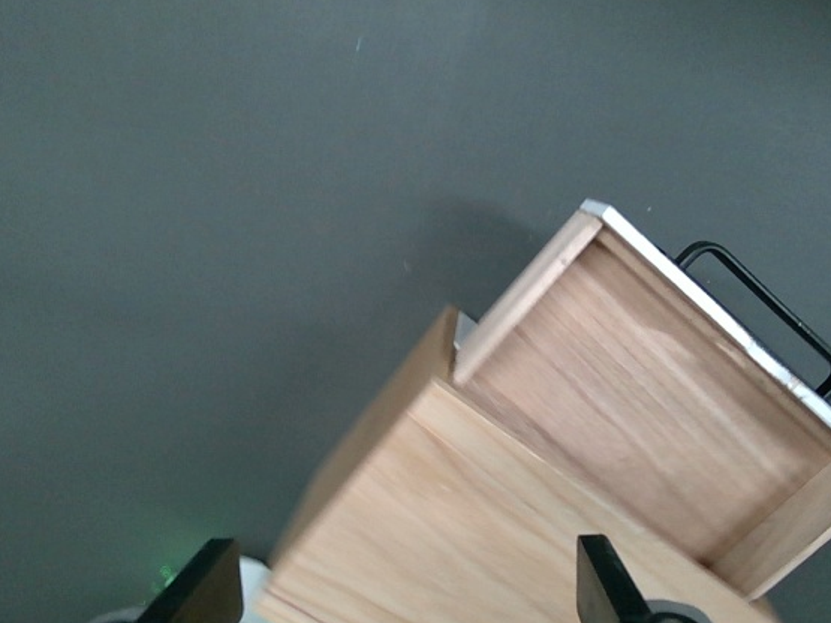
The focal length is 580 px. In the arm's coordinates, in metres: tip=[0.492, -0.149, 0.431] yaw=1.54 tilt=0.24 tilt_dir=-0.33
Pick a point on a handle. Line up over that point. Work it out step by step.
Handle: pixel (827, 390)
Going straight down, the gripper lands at: (468, 281)
Gap right in the image ≈ 0.284 m
Gap up in the image ≈ -0.058 m
Image right, in the arm's axes = (cos(yaw), sin(yaw)) = (cos(1.54), sin(1.54)) = (0.031, 1.000)
Image up, in the arm's axes = (-sin(yaw), cos(yaw)) = (-1.000, 0.031)
Move = gap right × image right + gap up × image up = 0.284 × (0.031, 1.000) + (-0.058) × (-1.000, 0.031) = (0.067, 0.282) m
Target = tip + move = (0.492, -0.149) + (0.067, 0.282) = (0.559, 0.133) m
Distance to move = √(0.067² + 0.282²) = 0.290 m
Lined up to begin with (within 0.02 m)? 0.290 ≥ 0.02, so no
